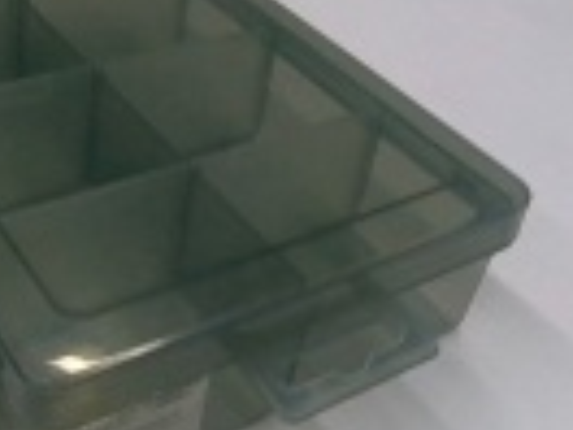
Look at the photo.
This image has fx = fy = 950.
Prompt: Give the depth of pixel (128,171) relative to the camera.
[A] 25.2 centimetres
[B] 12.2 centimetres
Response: A

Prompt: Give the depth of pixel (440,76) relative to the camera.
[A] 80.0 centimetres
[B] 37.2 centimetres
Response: B

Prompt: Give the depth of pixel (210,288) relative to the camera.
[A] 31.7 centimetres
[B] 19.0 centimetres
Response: B

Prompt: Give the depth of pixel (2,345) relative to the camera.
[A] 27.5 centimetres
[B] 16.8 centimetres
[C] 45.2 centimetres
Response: B

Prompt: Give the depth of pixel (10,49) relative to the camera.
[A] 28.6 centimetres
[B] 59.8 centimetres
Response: A

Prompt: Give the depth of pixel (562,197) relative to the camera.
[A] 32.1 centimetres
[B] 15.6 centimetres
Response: A

